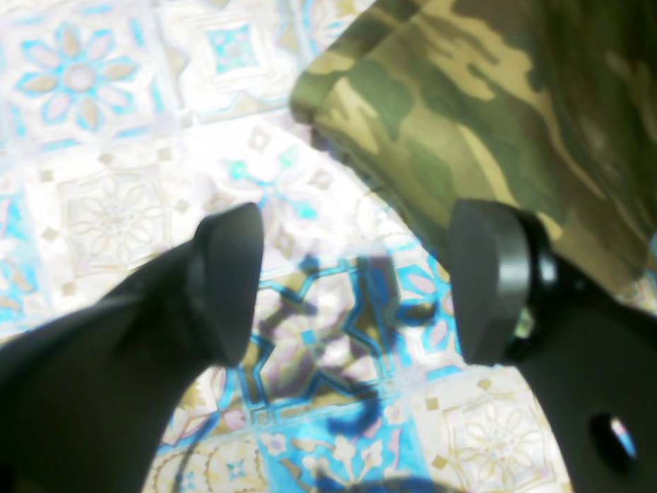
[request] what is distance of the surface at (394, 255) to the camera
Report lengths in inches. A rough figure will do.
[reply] 9 inches.
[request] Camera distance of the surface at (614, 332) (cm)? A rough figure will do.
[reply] 6 centimeters.
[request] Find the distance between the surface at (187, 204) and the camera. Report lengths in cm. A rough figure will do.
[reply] 23 centimeters.
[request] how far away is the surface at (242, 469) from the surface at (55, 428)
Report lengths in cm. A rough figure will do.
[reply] 19 centimeters.
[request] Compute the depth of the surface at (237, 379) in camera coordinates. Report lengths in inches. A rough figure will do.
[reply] 9 inches.
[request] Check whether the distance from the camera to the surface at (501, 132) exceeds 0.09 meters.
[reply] Yes.
